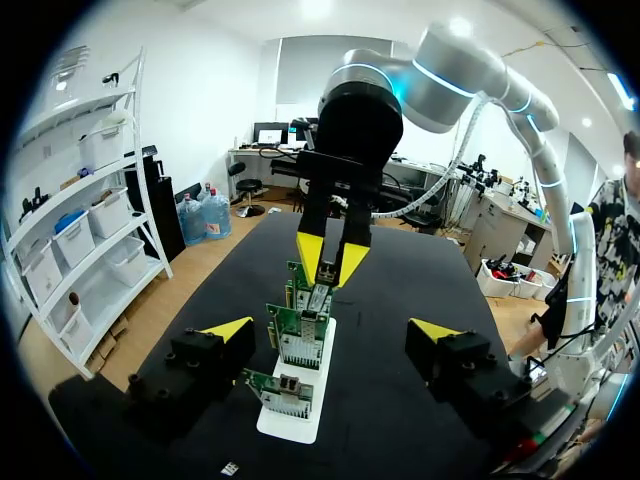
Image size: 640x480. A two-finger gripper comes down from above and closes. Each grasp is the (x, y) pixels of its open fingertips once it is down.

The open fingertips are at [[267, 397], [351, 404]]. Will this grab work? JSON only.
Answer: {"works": false, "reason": "slips"}

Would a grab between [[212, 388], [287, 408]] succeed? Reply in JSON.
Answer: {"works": false, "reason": "finger_hits_object"}

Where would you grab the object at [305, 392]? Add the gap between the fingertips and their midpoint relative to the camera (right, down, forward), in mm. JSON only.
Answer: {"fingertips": [[236, 378], [324, 402]], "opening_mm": 84, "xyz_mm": [-46, 131, 150]}

